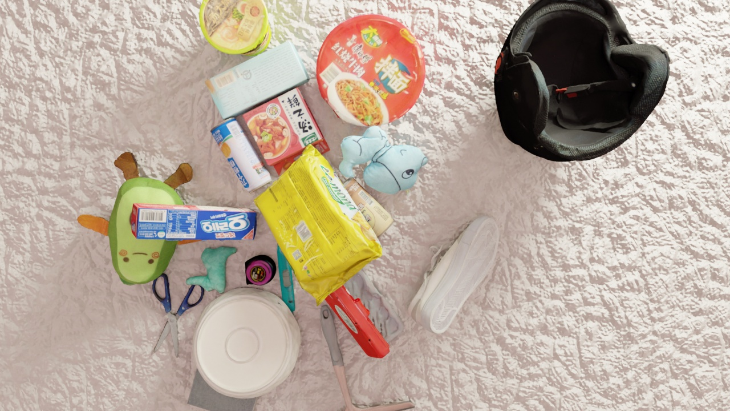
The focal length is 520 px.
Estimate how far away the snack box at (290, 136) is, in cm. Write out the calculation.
Edge pixels: (257, 106), (287, 167)
True span: about 12.6 cm
Apparent span = sqrt((287 - 257)^2 + (167 - 106)^2) = 68 px
Depth = focal length * true span / apparent span = 520 * 12.6 / 68 = 96.4 cm
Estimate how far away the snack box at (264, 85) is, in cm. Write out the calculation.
Edge pixels: (213, 101), (301, 59)
True span: about 17.7 cm
Apparent span = sqrt((301 - 213)^2 + (101 - 59)^2) = 98 px
Depth = focal length * true span / apparent span = 520 * 17.7 / 98 = 93.9 cm
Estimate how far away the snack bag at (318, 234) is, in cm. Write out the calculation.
Edge pixels: (283, 173), (350, 278)
True span: about 21.8 cm
Apparent span = sqrt((350 - 283)^2 + (278 - 173)^2) = 125 px
Depth = focal length * true span / apparent span = 520 * 21.8 / 125 = 90.7 cm
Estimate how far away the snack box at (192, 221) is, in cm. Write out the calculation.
Edge pixels: (129, 220), (256, 224)
True span: about 22.5 cm
Apparent span = sqrt((256 - 129)^2 + (224 - 220)^2) = 127 px
Depth = focal length * true span / apparent span = 520 * 22.5 / 127 = 92.1 cm
